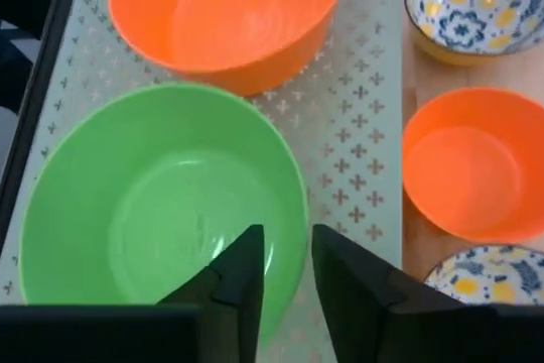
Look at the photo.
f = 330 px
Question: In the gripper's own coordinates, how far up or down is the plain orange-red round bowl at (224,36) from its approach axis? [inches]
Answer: 2.8 in up

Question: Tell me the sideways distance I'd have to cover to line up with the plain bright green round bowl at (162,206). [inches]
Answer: 2.4 in left

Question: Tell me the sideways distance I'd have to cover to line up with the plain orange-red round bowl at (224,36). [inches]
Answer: 1.2 in left

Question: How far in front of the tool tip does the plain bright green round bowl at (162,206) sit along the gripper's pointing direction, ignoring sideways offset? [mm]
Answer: 60 mm

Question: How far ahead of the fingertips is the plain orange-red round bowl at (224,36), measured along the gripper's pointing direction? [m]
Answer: 0.108 m

